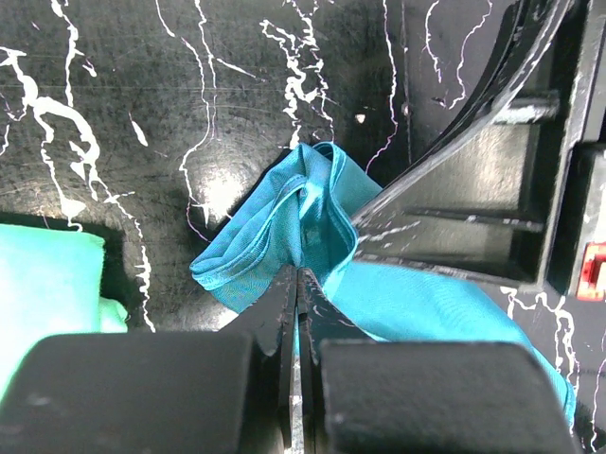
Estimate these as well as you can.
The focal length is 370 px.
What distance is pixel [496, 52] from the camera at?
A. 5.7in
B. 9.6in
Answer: A. 5.7in
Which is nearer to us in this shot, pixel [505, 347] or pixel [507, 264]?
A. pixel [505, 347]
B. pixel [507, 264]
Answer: A. pixel [505, 347]
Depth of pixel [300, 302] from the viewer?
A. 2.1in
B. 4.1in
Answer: B. 4.1in
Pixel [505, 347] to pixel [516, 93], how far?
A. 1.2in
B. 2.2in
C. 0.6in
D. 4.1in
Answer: D. 4.1in
